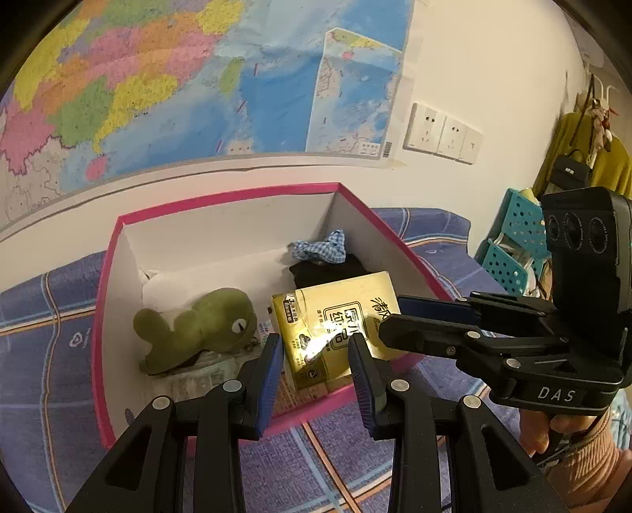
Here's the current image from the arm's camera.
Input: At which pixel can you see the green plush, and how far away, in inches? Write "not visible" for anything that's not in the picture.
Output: <197, 328>, 7.4 in
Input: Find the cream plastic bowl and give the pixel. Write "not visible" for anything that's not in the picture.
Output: not visible
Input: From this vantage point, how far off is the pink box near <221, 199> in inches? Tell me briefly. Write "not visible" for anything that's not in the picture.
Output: 10.1 in or so.
